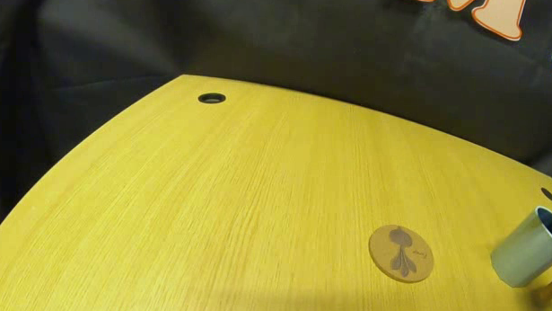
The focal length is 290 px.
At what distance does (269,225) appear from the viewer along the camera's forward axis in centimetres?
29.1

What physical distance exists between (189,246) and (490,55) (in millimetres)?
713

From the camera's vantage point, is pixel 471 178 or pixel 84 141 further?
pixel 471 178

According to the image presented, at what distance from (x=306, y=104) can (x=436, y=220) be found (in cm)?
37.6

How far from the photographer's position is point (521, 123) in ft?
1.825

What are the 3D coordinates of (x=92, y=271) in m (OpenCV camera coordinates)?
(-0.176, 0.105, 0.205)

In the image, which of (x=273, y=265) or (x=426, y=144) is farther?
(x=426, y=144)

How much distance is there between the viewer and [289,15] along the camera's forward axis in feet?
1.772

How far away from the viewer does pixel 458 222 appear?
1.129 feet

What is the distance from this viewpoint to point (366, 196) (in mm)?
361

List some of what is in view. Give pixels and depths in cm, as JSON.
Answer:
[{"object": "coaster", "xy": [401, 253], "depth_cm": 27.4}, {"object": "yellow wooden desktop", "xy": [147, 204], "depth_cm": 29.1}]

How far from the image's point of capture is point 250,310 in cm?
20.1

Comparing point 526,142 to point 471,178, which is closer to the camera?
point 471,178

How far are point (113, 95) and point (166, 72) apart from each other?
142 millimetres

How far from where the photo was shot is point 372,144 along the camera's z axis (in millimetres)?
498

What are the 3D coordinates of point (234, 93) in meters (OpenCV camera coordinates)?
(-0.089, -0.150, 0.595)

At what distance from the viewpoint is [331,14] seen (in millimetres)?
526

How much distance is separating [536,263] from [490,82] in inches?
20.05
